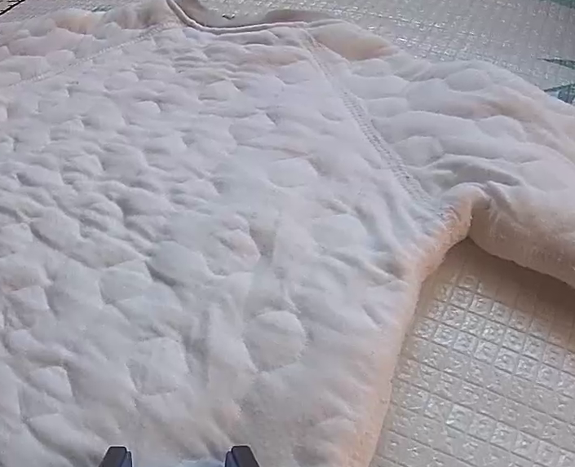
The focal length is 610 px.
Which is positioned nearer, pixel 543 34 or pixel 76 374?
pixel 76 374

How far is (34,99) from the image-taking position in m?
0.317

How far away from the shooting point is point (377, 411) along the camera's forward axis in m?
0.163

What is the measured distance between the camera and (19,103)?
12.38 inches

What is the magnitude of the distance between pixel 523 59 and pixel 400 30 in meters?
0.077

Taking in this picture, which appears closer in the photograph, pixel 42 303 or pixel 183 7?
pixel 42 303

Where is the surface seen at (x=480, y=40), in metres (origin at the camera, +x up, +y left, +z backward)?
(0.120, -0.121, -0.348)

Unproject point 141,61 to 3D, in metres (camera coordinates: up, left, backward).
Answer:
(0.099, 0.079, -0.329)

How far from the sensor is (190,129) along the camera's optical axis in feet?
0.892

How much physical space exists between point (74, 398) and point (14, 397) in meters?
0.023

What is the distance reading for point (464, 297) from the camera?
0.680 feet

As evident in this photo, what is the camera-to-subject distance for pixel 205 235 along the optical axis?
214mm

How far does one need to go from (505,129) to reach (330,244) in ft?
0.330

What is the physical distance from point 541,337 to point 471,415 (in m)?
0.041

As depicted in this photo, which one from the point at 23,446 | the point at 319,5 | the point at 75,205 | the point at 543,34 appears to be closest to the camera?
the point at 23,446

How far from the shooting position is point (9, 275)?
8.35 inches

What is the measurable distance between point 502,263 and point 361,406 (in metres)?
0.090

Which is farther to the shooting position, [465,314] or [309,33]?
[309,33]

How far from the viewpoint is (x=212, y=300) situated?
0.193 m

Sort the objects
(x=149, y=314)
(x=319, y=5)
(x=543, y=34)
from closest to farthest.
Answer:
(x=149, y=314), (x=543, y=34), (x=319, y=5)

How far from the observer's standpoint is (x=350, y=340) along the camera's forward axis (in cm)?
17.6

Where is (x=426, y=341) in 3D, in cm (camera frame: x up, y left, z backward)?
(-3.4, -4.7, -19.5)

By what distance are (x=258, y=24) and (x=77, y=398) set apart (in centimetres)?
23.6
